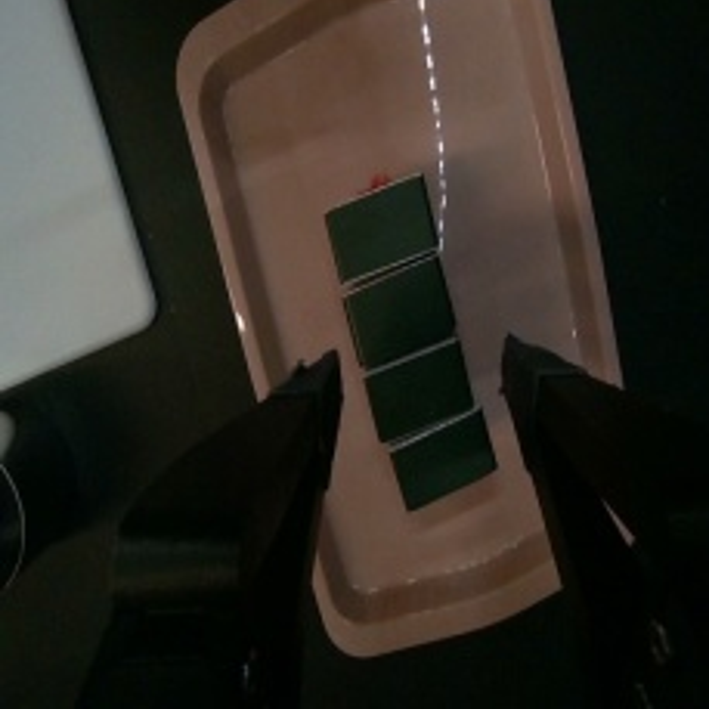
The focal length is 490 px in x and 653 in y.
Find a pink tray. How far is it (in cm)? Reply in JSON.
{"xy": [267, 106], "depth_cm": 19.8}
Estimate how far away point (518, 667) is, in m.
0.23
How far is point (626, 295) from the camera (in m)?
0.21
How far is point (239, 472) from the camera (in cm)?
8.4
